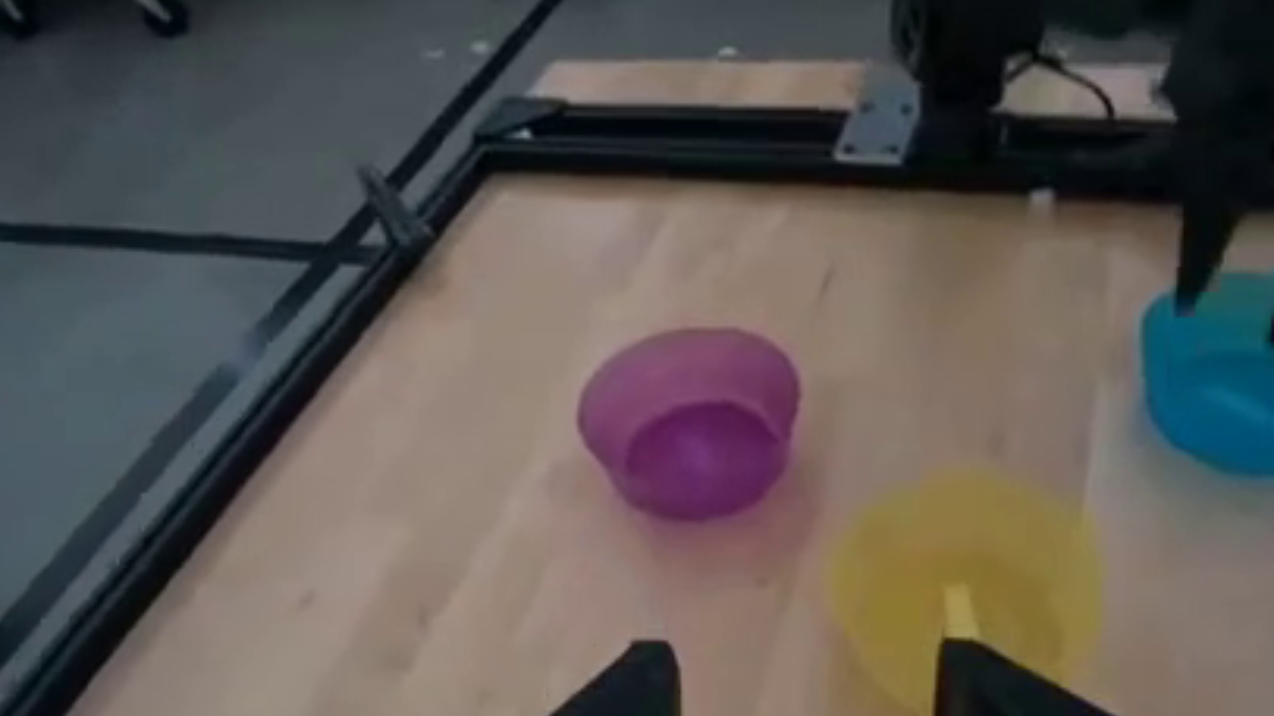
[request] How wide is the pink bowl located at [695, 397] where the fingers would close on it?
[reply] Roughly 11.4cm.
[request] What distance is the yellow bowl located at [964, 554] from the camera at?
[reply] Roughly 49.6cm.
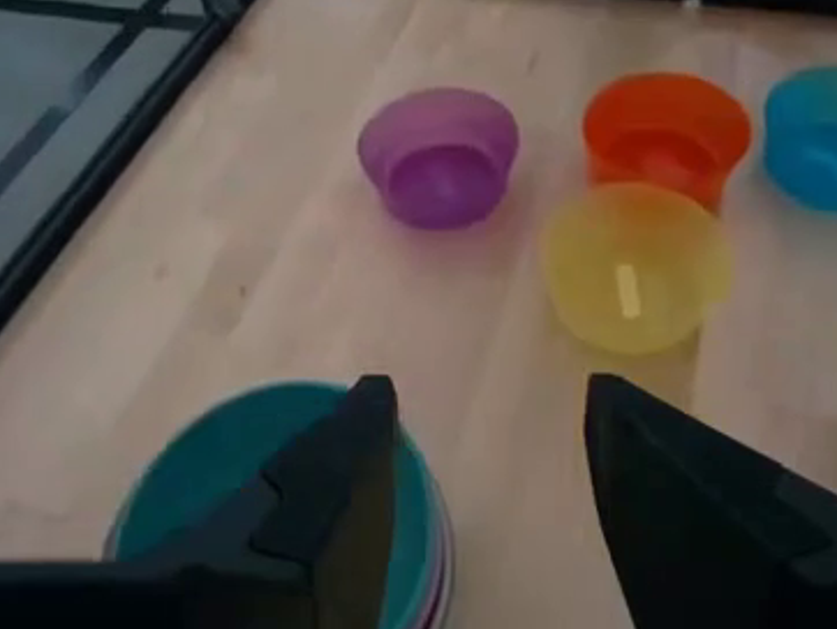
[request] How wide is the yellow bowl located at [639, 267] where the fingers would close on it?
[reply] Roughly 12.0cm.
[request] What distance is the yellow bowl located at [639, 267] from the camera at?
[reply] Roughly 50.9cm.
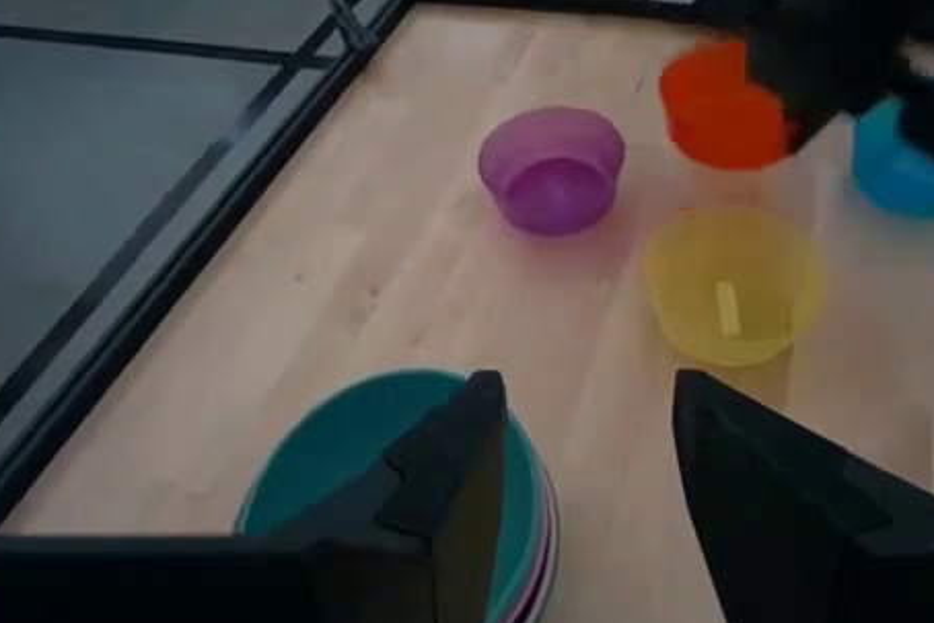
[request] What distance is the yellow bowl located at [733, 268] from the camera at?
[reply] Roughly 48.8cm.
